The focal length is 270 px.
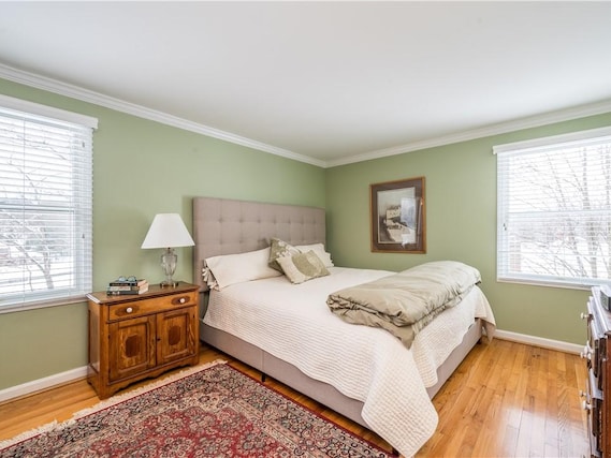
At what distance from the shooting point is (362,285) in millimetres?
1944

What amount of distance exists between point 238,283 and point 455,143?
9.67ft

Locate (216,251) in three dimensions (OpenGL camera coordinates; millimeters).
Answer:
(-957, -244, -2951)

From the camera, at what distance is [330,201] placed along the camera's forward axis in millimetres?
4449

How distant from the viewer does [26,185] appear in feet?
6.65

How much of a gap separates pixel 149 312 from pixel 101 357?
15.5 inches

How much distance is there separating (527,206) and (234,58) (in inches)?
122

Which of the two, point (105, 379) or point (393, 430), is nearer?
point (393, 430)

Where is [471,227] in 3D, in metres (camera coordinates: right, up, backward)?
(1.92, 0.01, -3.11)

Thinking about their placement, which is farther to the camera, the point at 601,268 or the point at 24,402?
the point at 601,268

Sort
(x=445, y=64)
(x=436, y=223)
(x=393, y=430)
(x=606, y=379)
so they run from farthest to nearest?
(x=436, y=223) > (x=445, y=64) > (x=393, y=430) > (x=606, y=379)

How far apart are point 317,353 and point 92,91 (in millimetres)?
2693

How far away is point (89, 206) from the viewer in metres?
2.26

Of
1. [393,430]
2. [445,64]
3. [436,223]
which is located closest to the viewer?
[393,430]

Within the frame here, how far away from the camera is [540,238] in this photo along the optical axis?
109 inches

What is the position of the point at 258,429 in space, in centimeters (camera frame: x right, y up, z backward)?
(-28, -119, -162)

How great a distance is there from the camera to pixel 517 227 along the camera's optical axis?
9.44 ft

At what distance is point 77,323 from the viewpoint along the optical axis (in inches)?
87.6

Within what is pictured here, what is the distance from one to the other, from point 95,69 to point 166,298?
176 centimetres

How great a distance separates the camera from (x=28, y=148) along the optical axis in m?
2.04

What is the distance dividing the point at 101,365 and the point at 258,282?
1.34 meters

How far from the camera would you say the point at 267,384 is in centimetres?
210

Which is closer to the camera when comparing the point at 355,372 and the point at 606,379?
the point at 606,379
